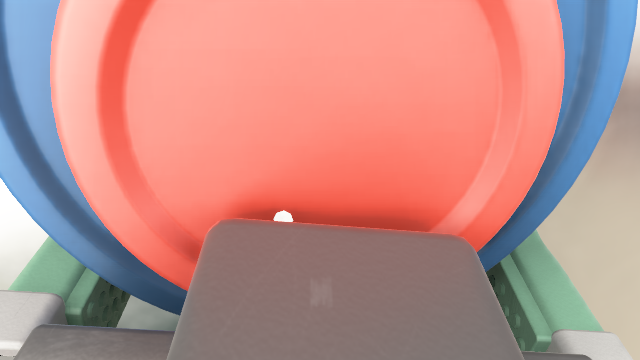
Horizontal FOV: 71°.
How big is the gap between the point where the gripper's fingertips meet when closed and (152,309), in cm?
13.9

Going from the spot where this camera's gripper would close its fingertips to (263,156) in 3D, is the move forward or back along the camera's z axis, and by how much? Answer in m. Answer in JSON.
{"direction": "back", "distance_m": 0.115}

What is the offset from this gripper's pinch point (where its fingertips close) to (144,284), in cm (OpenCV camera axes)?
(-2.7, 3.9, -9.2)

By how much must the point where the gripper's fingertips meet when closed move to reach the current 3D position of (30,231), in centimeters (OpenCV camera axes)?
(-13.0, 4.5, 3.7)

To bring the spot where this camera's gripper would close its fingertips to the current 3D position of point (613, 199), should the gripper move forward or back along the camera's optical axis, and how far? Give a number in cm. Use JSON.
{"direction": "forward", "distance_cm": 5.8}

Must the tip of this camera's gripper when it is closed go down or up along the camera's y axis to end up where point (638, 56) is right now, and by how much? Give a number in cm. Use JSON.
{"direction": "up", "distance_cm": 3.1}

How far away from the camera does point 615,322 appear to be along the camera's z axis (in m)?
0.27

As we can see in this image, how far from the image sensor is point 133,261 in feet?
0.24

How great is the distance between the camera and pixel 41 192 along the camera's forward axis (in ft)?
0.22

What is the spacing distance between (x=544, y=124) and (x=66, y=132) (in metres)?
0.05

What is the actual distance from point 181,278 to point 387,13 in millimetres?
40

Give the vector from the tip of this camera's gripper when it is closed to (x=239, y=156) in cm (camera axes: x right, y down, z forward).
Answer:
(-0.7, 1.9, -11.5)

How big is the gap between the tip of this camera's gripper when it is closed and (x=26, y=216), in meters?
0.14

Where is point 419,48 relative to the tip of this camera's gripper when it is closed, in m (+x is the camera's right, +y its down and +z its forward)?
(0.013, 0.008, -0.119)

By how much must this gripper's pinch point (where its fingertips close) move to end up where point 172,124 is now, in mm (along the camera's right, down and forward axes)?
(-14, 16, -118)

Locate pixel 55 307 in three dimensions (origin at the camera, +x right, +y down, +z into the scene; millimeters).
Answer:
(-44, 21, 74)

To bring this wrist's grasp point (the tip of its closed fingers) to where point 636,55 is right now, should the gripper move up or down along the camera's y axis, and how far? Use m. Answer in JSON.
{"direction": "up", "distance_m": 0.032}

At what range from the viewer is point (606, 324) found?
0.27 m

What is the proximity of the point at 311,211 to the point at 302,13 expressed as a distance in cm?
2.4

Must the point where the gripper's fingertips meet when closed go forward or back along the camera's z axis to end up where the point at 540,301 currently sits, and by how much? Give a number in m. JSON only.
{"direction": "back", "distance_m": 0.079}
